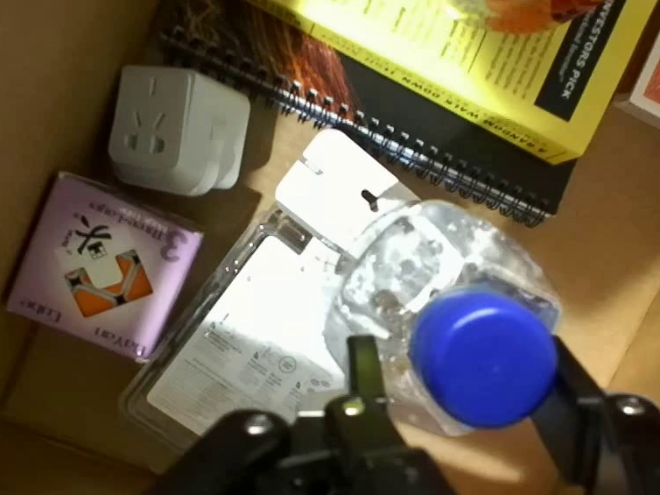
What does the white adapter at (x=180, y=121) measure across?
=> 0.055 m
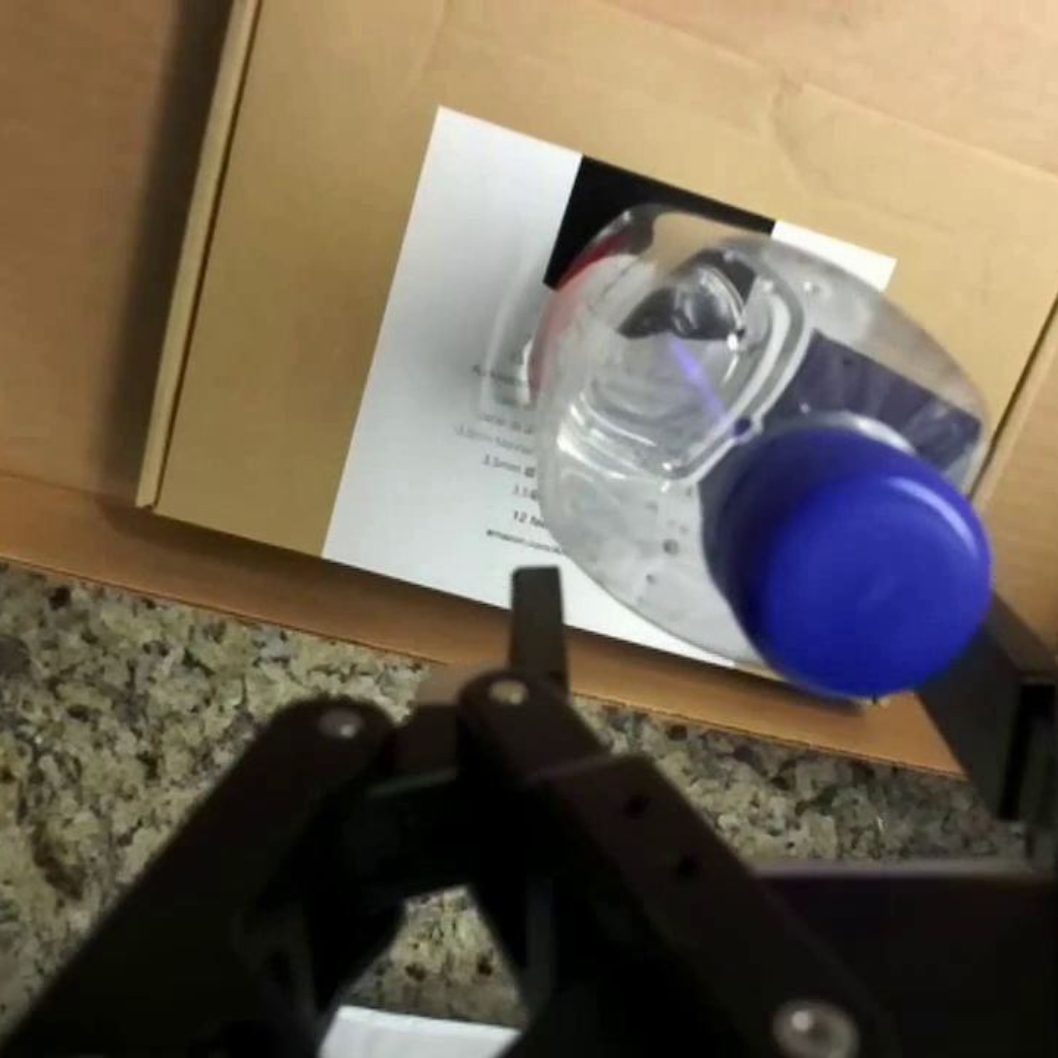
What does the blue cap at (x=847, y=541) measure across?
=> 0.029 m
